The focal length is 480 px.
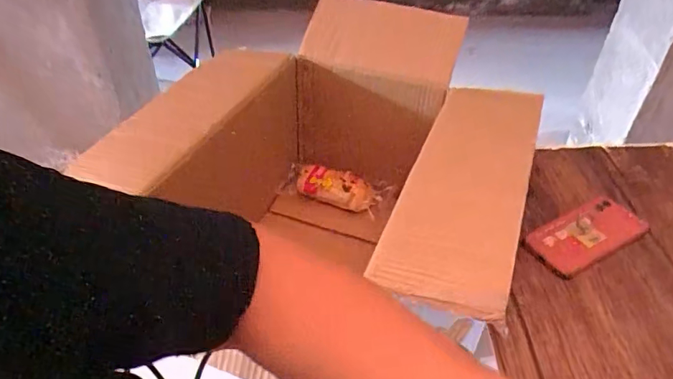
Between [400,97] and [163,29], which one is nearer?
[400,97]

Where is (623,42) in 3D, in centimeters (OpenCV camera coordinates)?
(74.9, -38.3, 125.9)

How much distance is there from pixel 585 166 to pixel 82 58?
1085 millimetres

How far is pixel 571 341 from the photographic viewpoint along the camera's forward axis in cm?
53.1

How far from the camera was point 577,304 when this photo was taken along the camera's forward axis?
0.56 meters

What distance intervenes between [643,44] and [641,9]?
0.09 metres

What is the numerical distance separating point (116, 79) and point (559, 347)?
1090mm

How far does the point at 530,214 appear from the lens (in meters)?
0.66

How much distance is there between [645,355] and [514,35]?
1.89 m

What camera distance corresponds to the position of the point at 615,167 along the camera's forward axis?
73.9 centimetres

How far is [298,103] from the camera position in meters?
0.88

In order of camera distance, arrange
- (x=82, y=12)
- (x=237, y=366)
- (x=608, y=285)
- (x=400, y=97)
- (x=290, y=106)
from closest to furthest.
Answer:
(x=237, y=366) → (x=608, y=285) → (x=400, y=97) → (x=290, y=106) → (x=82, y=12)

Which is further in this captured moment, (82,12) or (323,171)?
(82,12)

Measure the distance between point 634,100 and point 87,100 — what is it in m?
1.35

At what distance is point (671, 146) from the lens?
789 mm

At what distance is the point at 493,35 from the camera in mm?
2096

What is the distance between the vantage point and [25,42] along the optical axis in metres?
1.09

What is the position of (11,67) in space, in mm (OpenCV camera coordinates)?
(-743, -280, 1104)

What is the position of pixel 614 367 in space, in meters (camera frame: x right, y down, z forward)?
(0.290, 0.186, 0.504)

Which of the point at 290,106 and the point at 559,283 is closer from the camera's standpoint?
the point at 559,283

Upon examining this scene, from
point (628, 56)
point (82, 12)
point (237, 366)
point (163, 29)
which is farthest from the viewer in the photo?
point (163, 29)

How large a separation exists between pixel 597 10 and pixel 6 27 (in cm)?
248.5

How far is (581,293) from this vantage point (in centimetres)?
57.2
